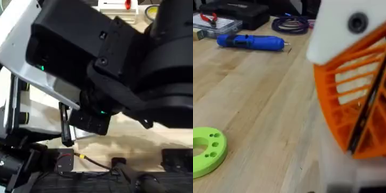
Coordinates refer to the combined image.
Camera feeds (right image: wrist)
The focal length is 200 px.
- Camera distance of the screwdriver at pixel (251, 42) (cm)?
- 60.2 centimetres
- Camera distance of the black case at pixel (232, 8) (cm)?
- 76.3 centimetres
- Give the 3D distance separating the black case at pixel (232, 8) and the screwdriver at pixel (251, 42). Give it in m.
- 0.271 metres
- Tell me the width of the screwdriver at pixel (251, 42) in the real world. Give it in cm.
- 4.3 centimetres
